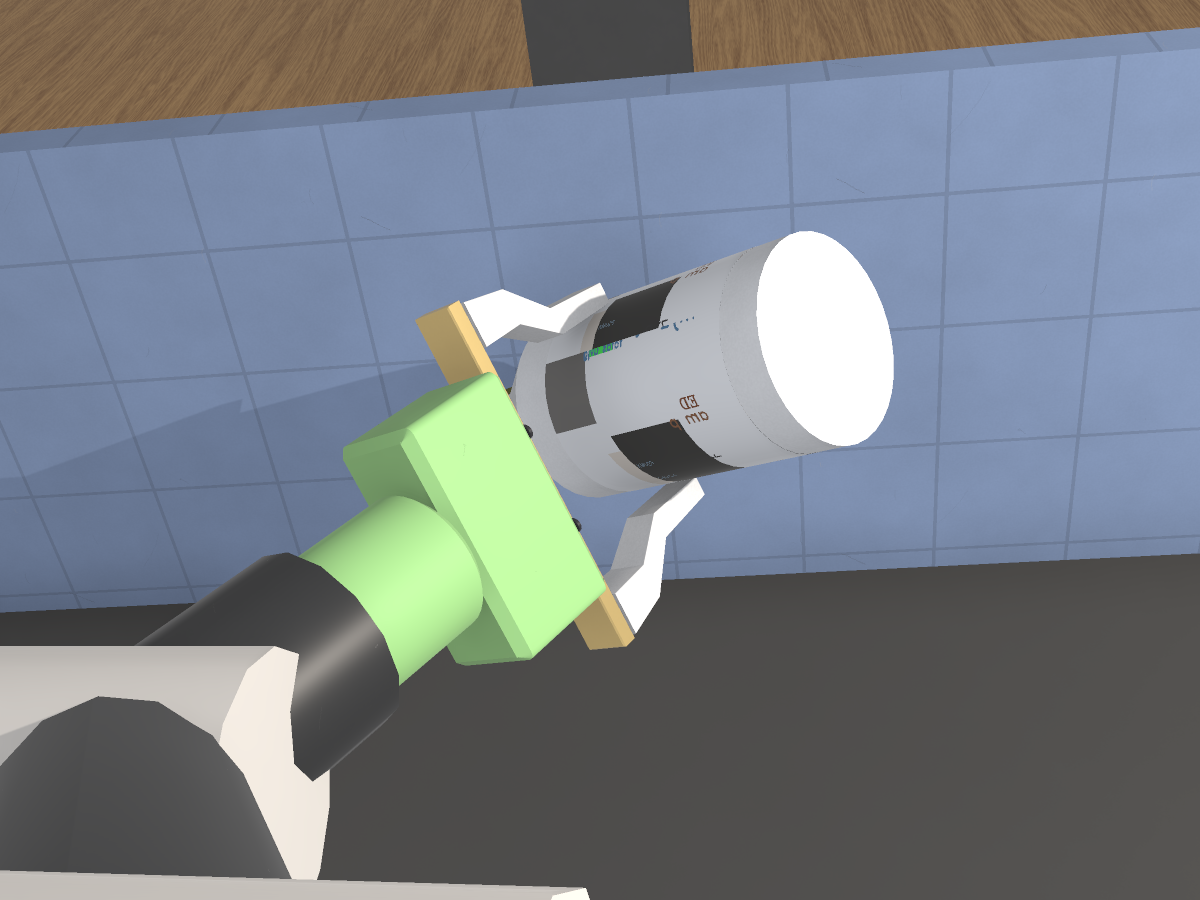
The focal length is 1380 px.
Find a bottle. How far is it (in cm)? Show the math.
Location: (712, 371)
Edges: (669, 277), (736, 468)
Size in the image = sqrt((736 - 669)**2 + (468 - 277)**2) = 202 px
Real size ~ 6.6 cm
Distance from the camera = focal length * real size / size in the image = 1380 * 6.6 / 202 = 45.1 cm
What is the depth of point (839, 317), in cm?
44.2
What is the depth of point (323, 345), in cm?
56.2
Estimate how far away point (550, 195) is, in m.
0.518
